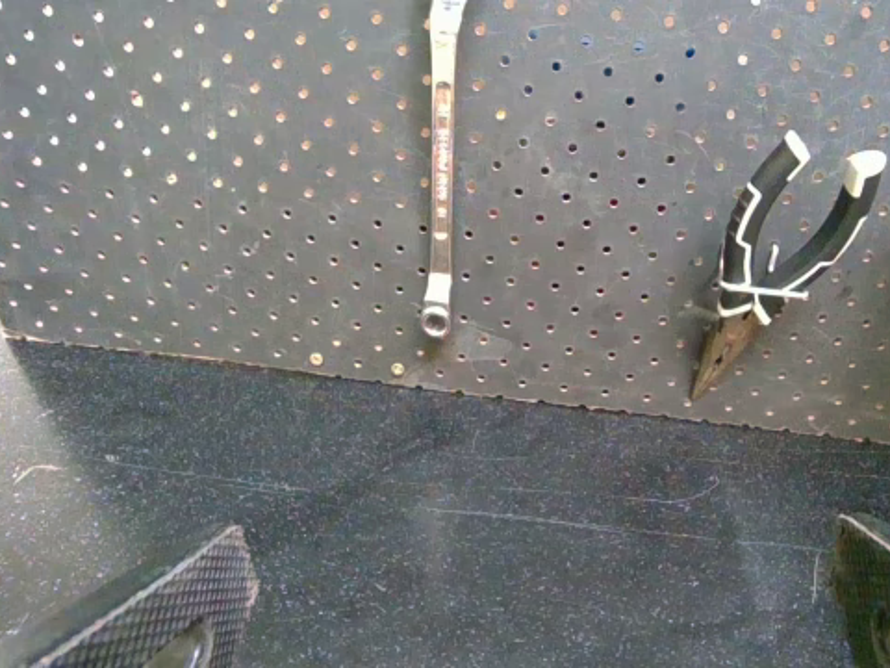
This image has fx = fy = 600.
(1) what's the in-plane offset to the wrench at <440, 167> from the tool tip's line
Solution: 6.0 cm to the left, then 1.3 cm up.
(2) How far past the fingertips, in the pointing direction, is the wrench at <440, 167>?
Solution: ~24.2 cm.
